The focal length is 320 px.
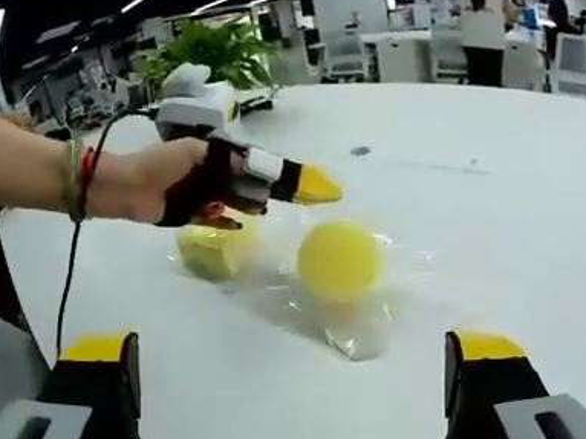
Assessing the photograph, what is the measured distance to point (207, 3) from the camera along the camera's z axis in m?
5.076

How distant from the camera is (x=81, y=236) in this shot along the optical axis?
545mm

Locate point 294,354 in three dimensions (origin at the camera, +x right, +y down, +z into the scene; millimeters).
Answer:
(1, 122, 275)

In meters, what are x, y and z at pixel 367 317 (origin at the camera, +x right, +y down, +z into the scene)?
(0.071, 0.094, 0.292)

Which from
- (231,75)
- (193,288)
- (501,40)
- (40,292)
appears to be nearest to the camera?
(193,288)

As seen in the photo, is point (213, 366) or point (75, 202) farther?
point (213, 366)

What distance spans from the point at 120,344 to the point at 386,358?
8.76 inches

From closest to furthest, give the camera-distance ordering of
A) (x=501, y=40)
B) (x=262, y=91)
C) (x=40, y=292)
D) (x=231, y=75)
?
(x=40, y=292), (x=231, y=75), (x=262, y=91), (x=501, y=40)

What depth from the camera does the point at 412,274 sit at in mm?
323

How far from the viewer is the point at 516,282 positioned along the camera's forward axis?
27.1 centimetres

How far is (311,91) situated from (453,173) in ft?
2.717

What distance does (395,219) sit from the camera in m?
0.408

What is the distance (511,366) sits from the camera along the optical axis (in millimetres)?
71

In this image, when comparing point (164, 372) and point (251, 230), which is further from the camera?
point (251, 230)

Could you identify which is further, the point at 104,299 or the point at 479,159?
the point at 479,159

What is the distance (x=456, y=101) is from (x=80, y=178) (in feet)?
2.908

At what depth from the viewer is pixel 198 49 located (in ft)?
2.296

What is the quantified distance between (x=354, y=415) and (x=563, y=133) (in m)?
0.697

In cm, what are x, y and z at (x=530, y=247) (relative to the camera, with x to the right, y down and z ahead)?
(27.5, 3.8, 30.2)

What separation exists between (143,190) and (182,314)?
0.158 meters

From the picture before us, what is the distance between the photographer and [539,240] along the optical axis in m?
0.303

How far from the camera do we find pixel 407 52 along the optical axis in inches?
105.93

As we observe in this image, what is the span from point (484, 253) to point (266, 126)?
0.684 metres
